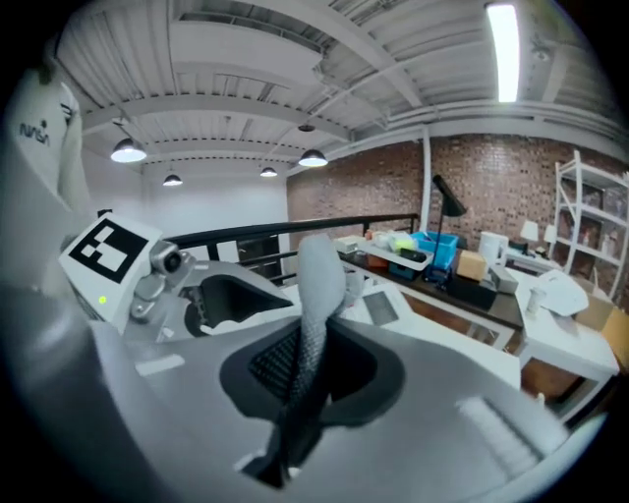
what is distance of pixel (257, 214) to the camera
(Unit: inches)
About 219.5 in
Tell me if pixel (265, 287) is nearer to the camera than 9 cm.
No
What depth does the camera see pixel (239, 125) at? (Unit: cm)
About 241.5 cm
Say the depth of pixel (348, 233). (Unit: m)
About 3.702 m
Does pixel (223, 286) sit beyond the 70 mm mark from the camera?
Yes
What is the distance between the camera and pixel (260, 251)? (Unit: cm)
About 542.4 cm
